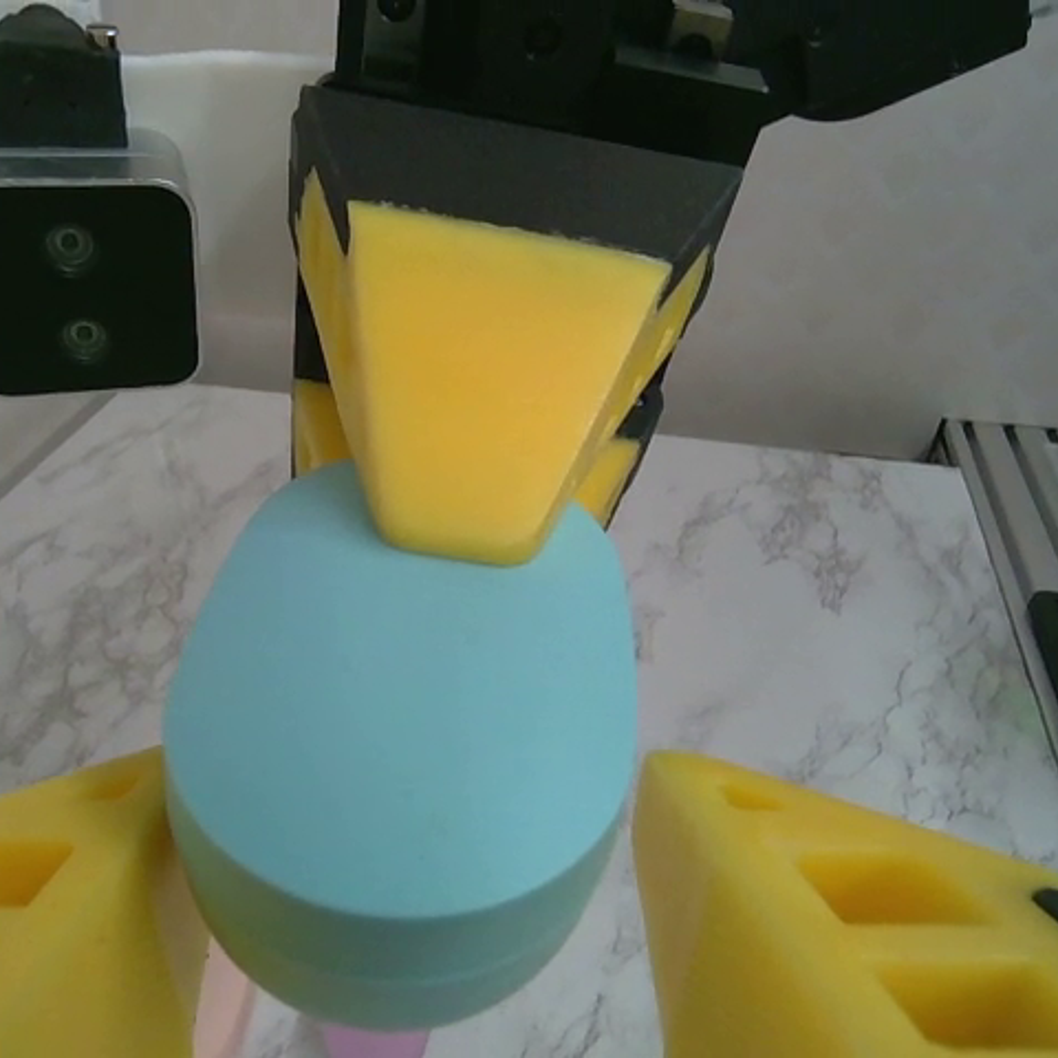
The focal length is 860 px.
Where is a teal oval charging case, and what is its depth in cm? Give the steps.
Location: (404, 728)
Opposite edges: (169, 710), (624, 795)
Size in the image = √((624 - 169)² + (795 - 710)²) = 463 px
Physical size ≈ 3.6 cm
Depth = focal length × physical size / size in the image = 860 × 3.6 / 463 = 6.7 cm
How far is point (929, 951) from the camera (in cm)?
5.3
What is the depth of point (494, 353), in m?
0.087
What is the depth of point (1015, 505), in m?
0.595
